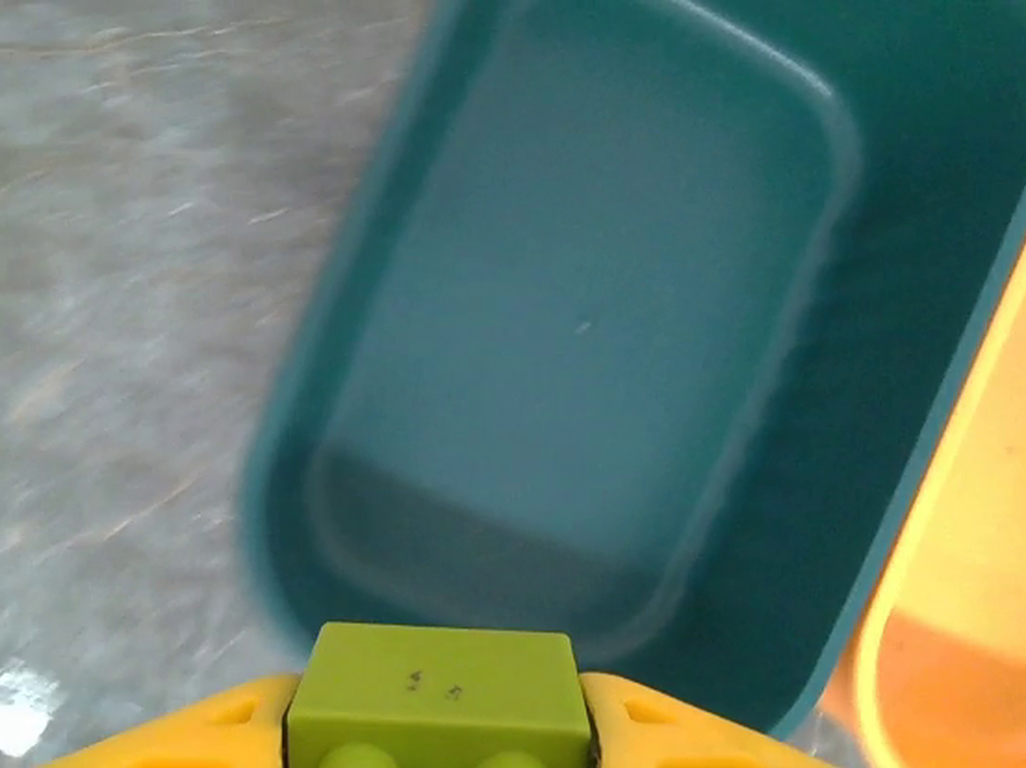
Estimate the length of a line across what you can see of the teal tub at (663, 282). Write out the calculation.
Actual size ~ 17.7 cm
Opposite edges: (361, 192), (938, 431)
Apparent size = sqrt((938 - 361)**2 + (431 - 192)**2) = 625 px
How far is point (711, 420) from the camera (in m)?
0.250
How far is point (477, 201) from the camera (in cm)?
23.4
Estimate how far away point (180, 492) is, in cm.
23.1
